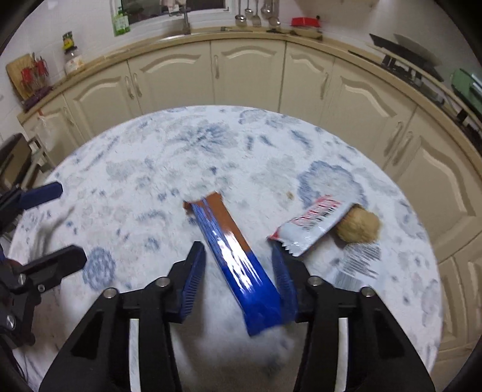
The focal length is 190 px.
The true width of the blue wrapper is 2.3 centimeters.
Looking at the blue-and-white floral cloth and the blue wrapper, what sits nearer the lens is the blue wrapper.
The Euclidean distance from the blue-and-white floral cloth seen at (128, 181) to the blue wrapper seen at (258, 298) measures 16.1 centimeters.
